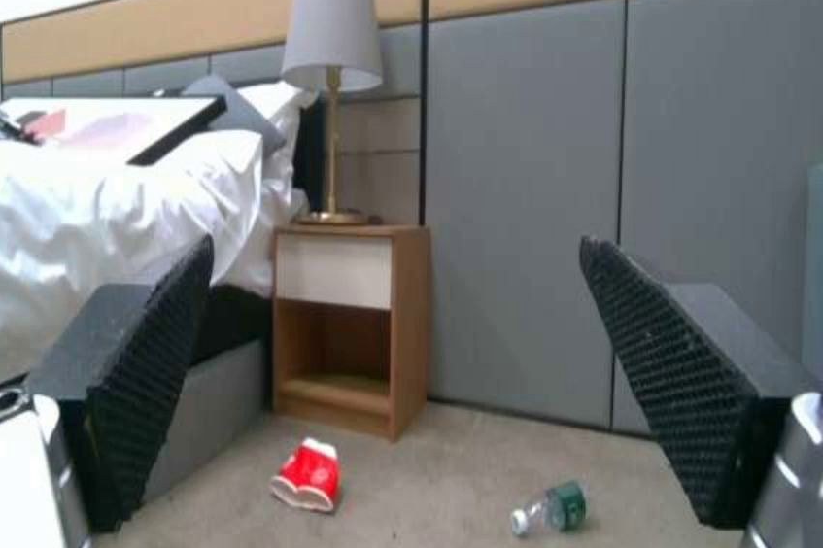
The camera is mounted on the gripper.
<question>How long is the green bottle? Round it.</question>
<answer>14 cm.</answer>
